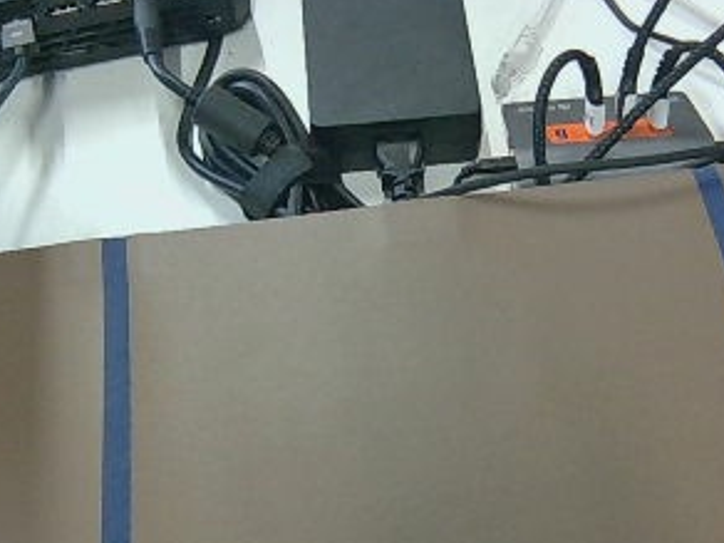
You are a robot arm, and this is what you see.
**What's the distance to the spot at pixel (x=479, y=331) from the camera position? A rough figure will do.**
around 17 inches

**What's the distance to the spot at pixel (x=135, y=177) from the camera position? A rough figure will do.**
around 23 inches

**What's the distance to the spot at pixel (x=668, y=33) from the camera position? A rough figure will do.**
around 24 inches

**What's the distance to the spot at pixel (x=157, y=189) from the camera position? A rough figure will do.**
around 23 inches

**What's the distance to the spot at pixel (x=204, y=204) from the camera position? A rough figure will do.**
around 22 inches

**What's the distance to the spot at pixel (x=157, y=412) from the camera position? A rough figure will do.**
around 16 inches

**Range to the spot at pixel (x=385, y=159)? A rough figure will do.**
around 22 inches

